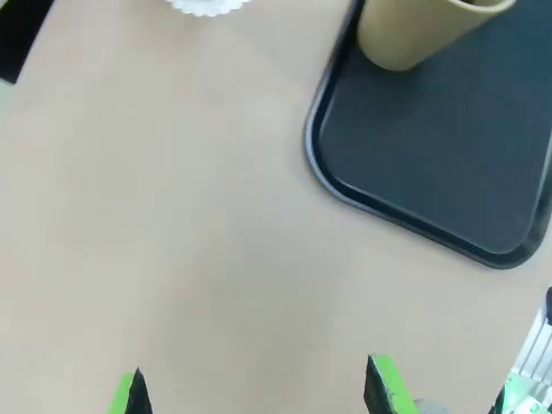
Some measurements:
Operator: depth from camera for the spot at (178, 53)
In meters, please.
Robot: around 0.345 m
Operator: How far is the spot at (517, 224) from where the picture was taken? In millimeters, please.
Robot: around 359 mm
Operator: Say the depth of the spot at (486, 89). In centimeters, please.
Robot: around 35.7 cm
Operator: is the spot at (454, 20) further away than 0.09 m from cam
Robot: yep
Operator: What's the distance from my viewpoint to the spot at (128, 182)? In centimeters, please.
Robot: around 34.4 cm
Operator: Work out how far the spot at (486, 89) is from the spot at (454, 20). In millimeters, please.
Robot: around 176 mm
